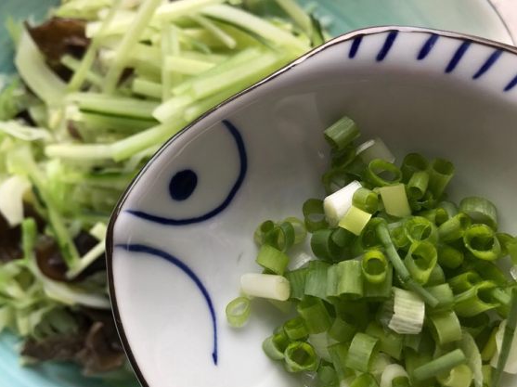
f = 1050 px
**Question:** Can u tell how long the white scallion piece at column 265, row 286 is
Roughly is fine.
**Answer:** It's about 1 cm long.

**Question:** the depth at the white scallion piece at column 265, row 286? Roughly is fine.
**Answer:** About 23 cm.

